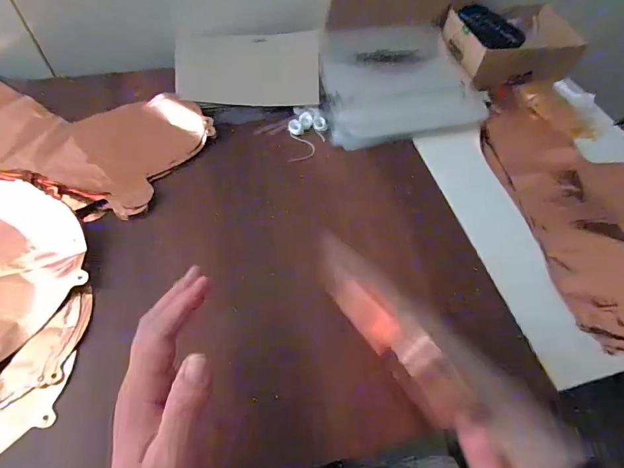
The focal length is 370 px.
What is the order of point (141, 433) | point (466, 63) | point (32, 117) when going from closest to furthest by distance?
point (141, 433), point (32, 117), point (466, 63)

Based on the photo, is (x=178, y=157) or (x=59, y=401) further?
(x=178, y=157)

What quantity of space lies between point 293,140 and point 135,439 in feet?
1.30

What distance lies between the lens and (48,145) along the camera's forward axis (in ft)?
1.56

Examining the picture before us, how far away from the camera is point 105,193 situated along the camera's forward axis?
436mm

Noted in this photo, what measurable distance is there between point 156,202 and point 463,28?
526 millimetres

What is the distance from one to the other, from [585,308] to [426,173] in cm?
30.1

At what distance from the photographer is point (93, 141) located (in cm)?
48.6

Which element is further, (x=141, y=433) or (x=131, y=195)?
(x=131, y=195)

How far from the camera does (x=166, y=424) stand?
200 millimetres

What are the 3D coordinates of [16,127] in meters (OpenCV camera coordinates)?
(-0.385, -0.139, 0.486)

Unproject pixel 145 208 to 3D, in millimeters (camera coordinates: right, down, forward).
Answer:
(-192, -29, 430)

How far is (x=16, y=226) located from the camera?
1.293 ft

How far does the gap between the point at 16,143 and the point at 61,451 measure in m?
0.37

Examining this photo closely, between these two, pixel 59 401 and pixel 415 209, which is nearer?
pixel 59 401

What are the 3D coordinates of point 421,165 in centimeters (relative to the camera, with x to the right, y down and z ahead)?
(14.8, -9.3, 50.5)

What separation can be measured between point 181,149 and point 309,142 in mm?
168

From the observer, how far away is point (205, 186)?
471 mm

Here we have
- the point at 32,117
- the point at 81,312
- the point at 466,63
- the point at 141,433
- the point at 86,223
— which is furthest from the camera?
the point at 466,63

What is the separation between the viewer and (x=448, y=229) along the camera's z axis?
1.468 feet

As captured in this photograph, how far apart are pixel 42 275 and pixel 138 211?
0.11m

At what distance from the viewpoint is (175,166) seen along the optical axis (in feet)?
1.55

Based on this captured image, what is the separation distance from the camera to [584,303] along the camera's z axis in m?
0.53
